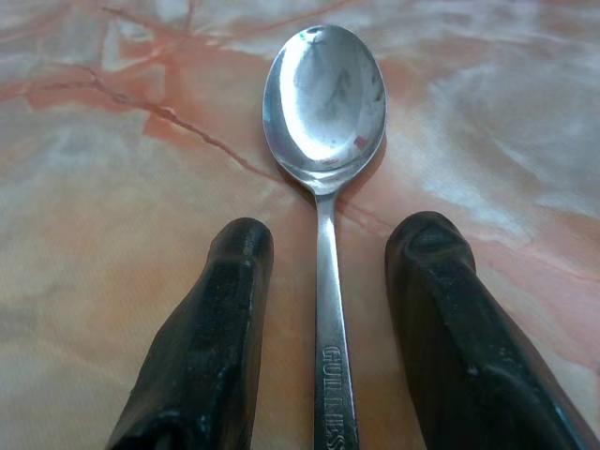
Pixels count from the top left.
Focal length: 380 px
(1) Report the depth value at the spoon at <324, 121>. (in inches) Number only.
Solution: 4.4
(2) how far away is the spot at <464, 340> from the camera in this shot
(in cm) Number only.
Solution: 6.0
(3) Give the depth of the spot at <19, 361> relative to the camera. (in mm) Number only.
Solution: 100
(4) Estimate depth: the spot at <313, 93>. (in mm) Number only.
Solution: 117
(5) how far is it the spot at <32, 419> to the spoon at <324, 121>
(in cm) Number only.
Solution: 10.8
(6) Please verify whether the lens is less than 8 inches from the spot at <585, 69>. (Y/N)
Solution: Y
